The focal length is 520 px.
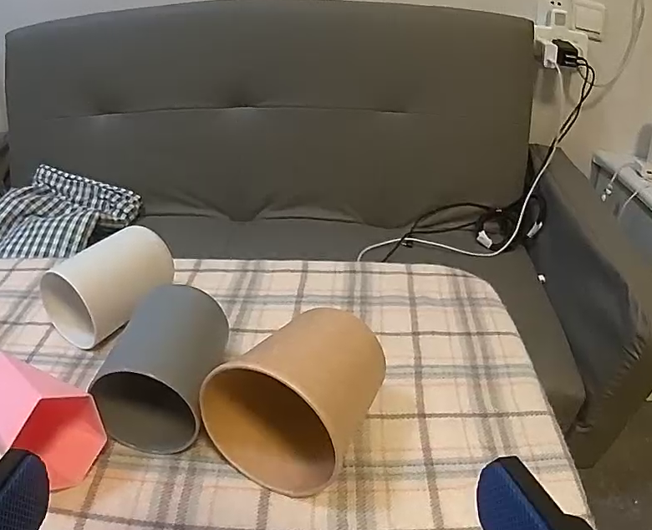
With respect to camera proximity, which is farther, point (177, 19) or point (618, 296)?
point (177, 19)

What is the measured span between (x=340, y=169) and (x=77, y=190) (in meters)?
0.56

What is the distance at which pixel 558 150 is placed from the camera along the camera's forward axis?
3.411 ft

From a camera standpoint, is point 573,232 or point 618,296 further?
point 573,232

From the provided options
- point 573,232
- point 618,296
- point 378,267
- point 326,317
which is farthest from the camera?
point 573,232

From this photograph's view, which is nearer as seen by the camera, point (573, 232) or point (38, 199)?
point (573, 232)

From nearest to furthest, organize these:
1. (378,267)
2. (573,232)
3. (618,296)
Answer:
(378,267)
(618,296)
(573,232)

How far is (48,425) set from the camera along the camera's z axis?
247 millimetres

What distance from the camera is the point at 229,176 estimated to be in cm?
103.1

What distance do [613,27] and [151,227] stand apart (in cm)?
112.8

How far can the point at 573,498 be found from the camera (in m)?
0.28

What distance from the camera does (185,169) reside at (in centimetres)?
102.9

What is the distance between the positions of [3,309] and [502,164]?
913 millimetres

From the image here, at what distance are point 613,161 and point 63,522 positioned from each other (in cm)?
122.9

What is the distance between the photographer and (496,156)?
990 mm

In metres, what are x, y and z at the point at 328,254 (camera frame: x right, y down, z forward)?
(0.006, -0.019, 0.944)

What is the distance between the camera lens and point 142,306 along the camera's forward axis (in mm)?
333

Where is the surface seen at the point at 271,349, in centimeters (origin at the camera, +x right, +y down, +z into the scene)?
(-2.9, 4.5, 27.0)

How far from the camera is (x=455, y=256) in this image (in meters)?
0.95

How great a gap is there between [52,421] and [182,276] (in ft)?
0.80

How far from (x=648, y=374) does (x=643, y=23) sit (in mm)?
846

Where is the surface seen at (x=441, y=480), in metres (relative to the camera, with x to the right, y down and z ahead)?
(0.074, 0.129, 0.291)

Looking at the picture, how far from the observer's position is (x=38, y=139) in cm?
101.7
